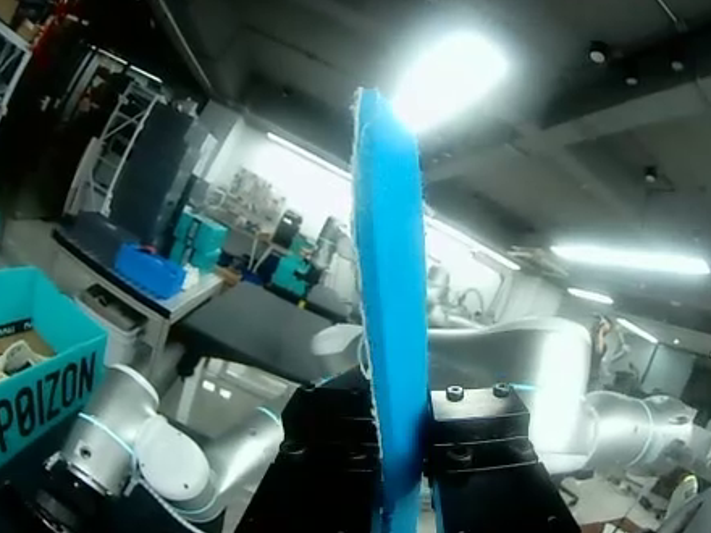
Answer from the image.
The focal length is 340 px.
Work out whether pixel (661, 259) or pixel (117, 152) is the more distant one. Tell me briefly. Given pixel (661, 259) and pixel (117, 152), the farther one from the lens is pixel (117, 152).
Work out whether pixel (632, 18) or pixel (317, 201) is the more distant one. Tell me briefly. Given pixel (632, 18) and pixel (317, 201), the farther one from the lens is pixel (317, 201).
Work out whether pixel (461, 16) or pixel (152, 254) is the more distant one. Tell me briefly. Given pixel (461, 16) and pixel (152, 254), the farther one from the lens is pixel (461, 16).
Tell me the distance from the viewpoint to pixel (537, 89). A rough figure will do. Tell me briefly. The distance from the camera to pixel (537, 89) is 2.2 metres.
Let me check the distance from pixel (117, 152) to pixel (152, 254). A rough figure will do. Tell me briefly. distance from pixel (117, 152) to pixel (152, 254) is roughly 3.1 metres
How far apart, point to point, are pixel (661, 259) and pixel (317, 201)? A rough figure will do. Tell me briefly. The vector from pixel (661, 259) to pixel (317, 201) has a length of 4.6 metres.
Could you tell me how far apart pixel (632, 18) and pixel (537, 89) really are? A rough figure will do. Tell me briefly. Measured in 3D, the distance from pixel (632, 18) to pixel (537, 89) is 1.1 metres.
